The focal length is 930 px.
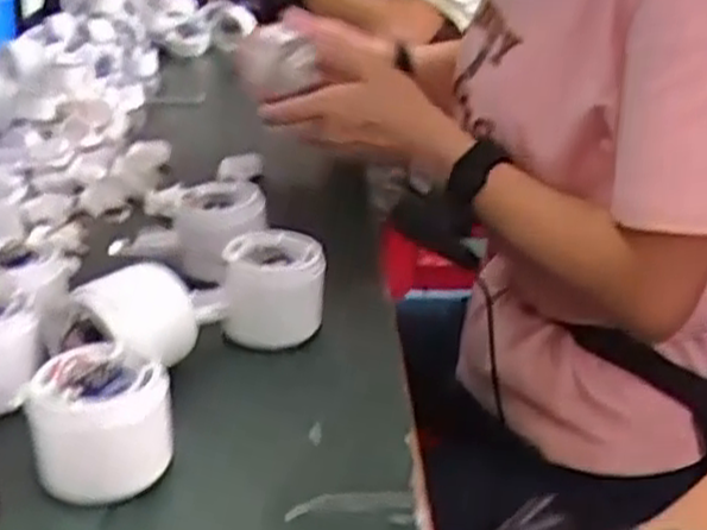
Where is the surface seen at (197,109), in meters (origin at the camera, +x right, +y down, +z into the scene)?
(-0.169, -0.169, 1.020)

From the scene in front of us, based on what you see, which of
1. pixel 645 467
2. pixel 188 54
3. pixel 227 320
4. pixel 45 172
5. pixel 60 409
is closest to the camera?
pixel 60 409

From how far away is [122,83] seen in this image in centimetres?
103.4

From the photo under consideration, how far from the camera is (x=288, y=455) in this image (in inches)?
18.15

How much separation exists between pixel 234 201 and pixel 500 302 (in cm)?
27.2

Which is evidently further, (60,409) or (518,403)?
(518,403)

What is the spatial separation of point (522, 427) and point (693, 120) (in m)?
0.300

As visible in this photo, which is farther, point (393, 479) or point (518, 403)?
point (518, 403)

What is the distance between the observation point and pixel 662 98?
0.556m

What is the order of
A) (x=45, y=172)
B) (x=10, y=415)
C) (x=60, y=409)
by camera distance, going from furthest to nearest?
(x=45, y=172) → (x=10, y=415) → (x=60, y=409)

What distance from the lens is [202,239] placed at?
23.34 inches

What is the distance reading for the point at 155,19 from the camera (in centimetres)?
119.6

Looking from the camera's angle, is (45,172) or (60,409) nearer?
(60,409)

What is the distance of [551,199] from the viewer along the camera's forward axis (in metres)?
0.648

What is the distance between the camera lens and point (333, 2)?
1402 millimetres

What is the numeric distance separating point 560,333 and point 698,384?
112 millimetres

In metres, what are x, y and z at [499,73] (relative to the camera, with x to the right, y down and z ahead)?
(0.112, -0.146, 0.702)

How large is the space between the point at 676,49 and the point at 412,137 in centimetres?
21.2

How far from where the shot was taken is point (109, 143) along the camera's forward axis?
31.07 inches

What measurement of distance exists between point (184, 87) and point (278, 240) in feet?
2.259

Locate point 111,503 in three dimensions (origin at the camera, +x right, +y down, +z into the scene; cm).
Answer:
(-10.7, 10.5, 41.4)

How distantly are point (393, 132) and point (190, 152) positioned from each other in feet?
1.419

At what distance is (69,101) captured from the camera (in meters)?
0.796
